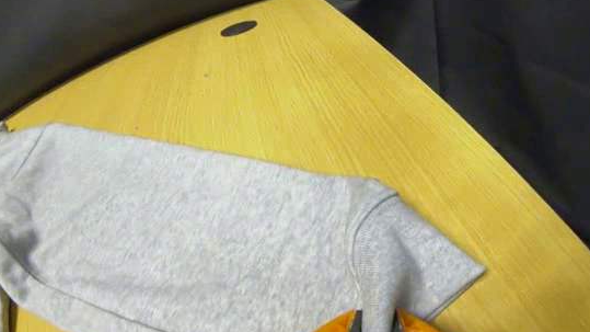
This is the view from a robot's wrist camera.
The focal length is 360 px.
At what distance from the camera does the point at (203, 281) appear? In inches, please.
6.7 inches

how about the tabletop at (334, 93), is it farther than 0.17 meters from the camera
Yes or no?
Yes

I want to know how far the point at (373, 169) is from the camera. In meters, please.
0.213 meters

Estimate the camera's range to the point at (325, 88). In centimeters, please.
30.0 centimeters

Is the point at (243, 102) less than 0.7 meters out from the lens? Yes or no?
Yes

